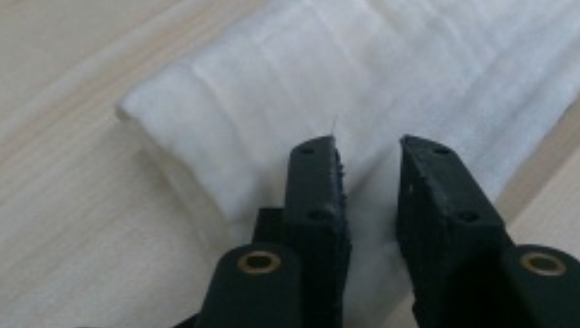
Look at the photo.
- Give the depth of pixel (511, 211) relative to the camera. Measure in centimetres. A rough figure will do.
- Looks like 12 centimetres.
- Looking at this photo, what's the depth of pixel (216, 195) (centimetres)? A rough figure will do.
- About 10 centimetres from the camera.
- How far is pixel (348, 116) from where the picture was taken (centimetres)? A rough figure will do.
- The camera is 11 centimetres from pixel (348, 116).
